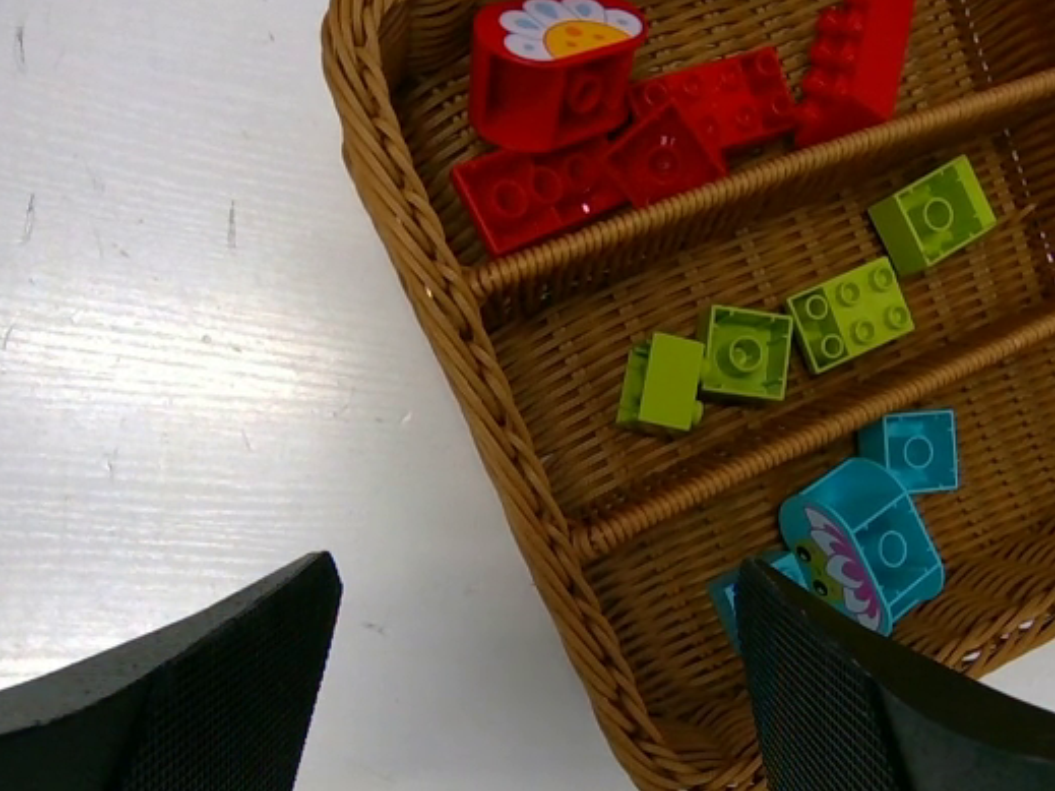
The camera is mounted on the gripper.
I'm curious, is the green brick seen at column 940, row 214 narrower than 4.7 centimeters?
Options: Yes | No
Yes
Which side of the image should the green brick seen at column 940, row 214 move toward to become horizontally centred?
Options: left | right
left
